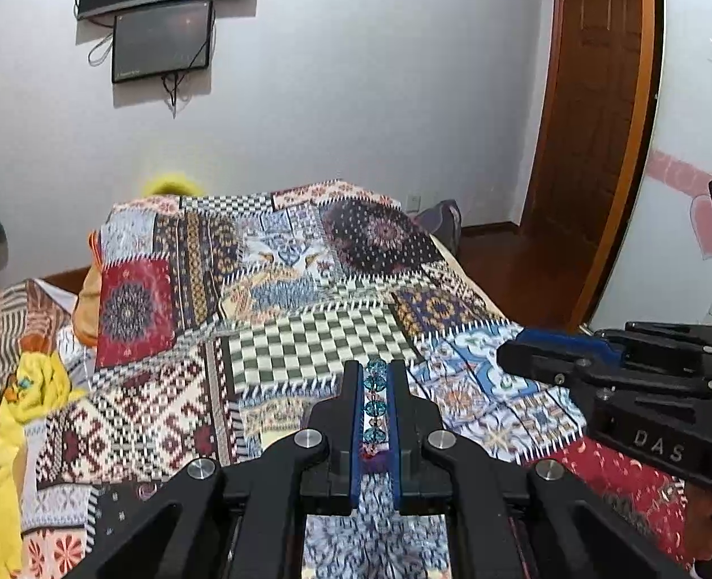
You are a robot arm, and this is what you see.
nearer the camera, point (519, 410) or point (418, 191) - point (519, 410)
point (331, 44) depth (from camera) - 1.22 metres
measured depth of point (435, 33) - 1.34 metres
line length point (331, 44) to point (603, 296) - 1.52 metres
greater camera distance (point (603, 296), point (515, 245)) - point (515, 245)
